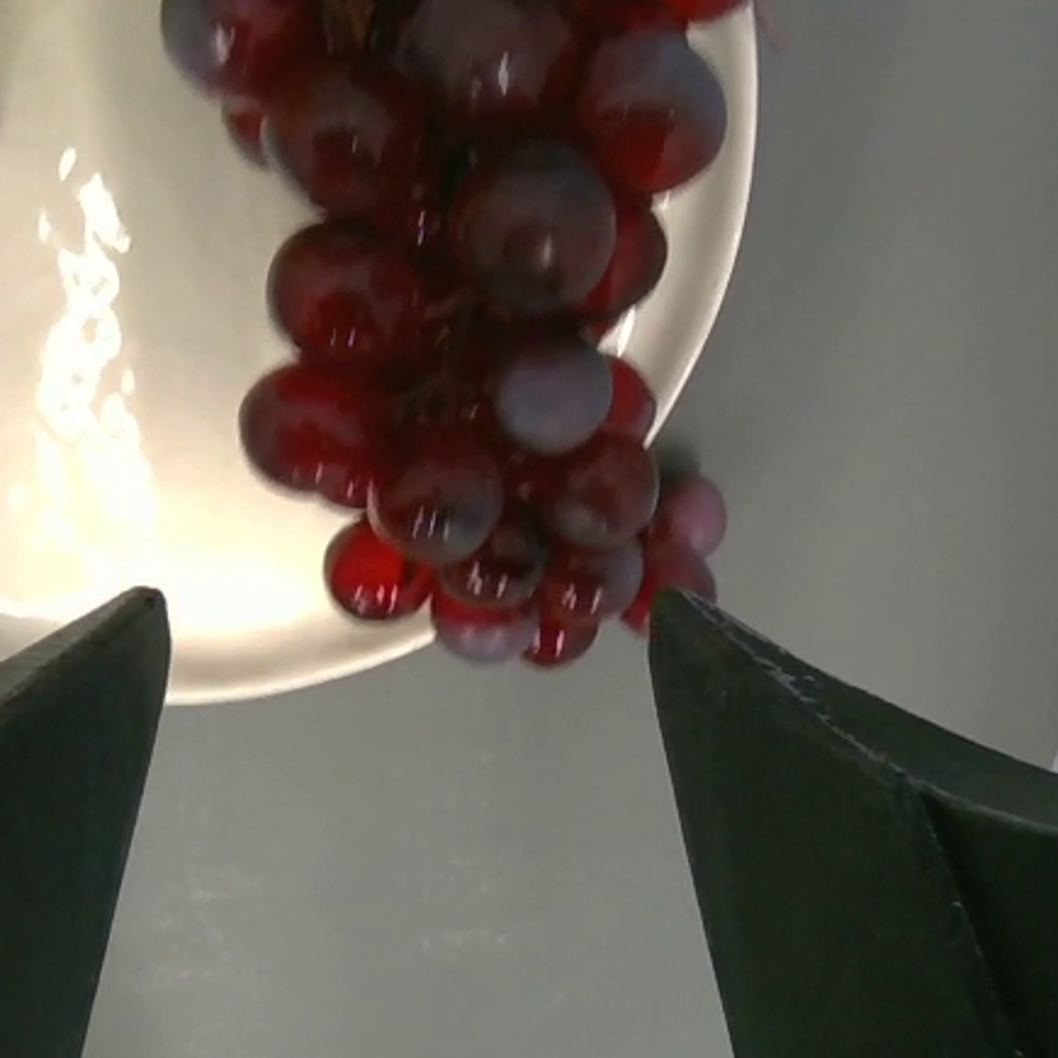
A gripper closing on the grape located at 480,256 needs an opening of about 1.9 centimetres.
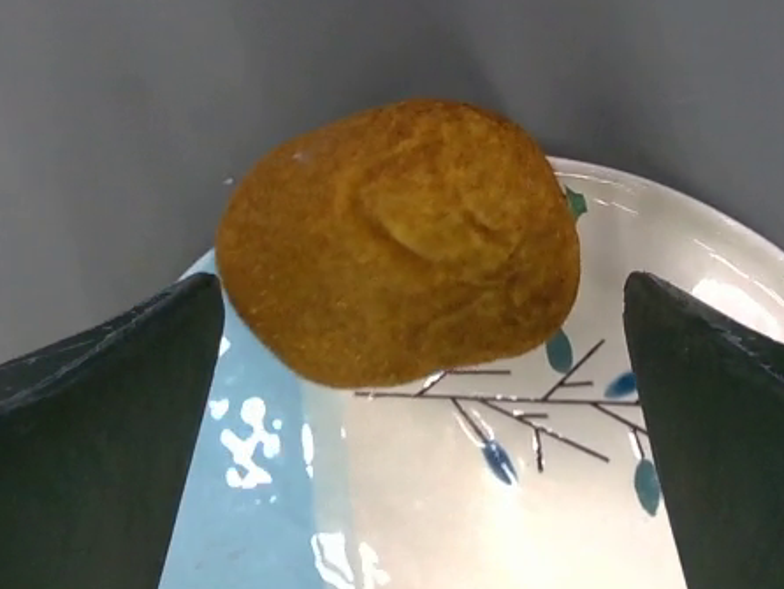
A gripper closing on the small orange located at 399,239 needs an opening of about 6.4 centimetres.
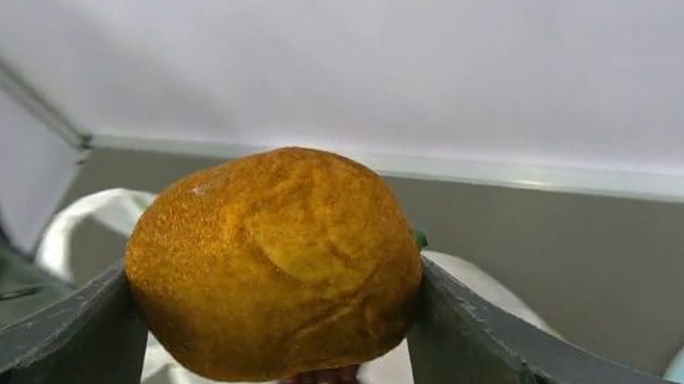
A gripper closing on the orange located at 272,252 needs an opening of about 6.2 centimetres.
